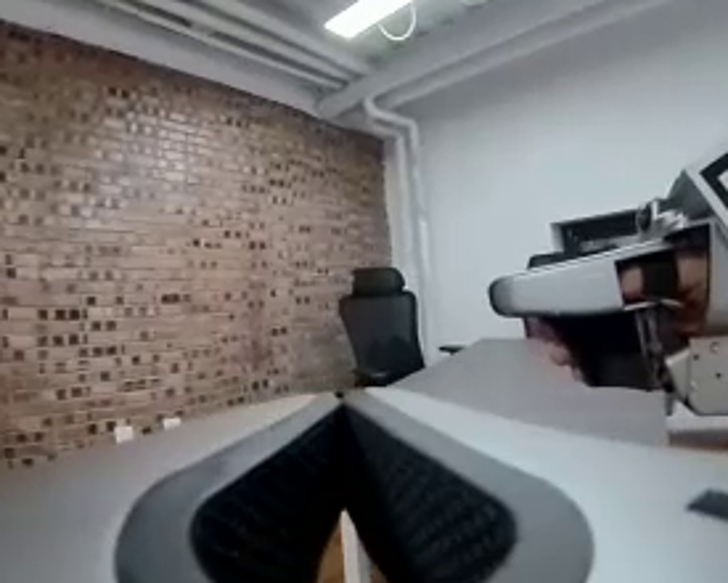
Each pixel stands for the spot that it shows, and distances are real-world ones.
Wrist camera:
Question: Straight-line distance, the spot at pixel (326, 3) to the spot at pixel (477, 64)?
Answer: 107.8cm

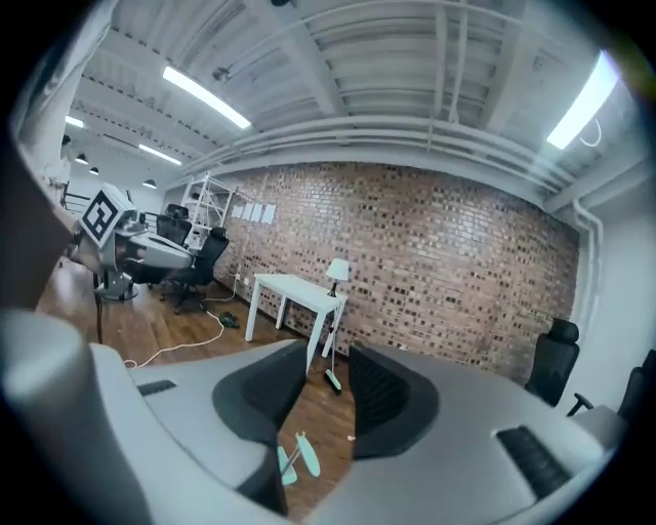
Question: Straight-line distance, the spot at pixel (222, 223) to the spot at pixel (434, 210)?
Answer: 335.5cm

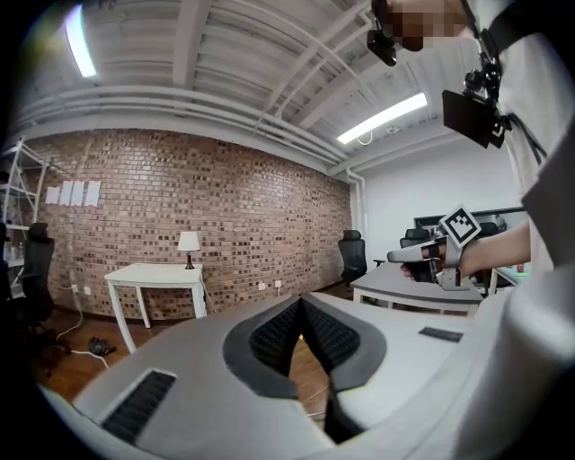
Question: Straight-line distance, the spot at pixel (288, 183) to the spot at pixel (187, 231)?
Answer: 155.1cm

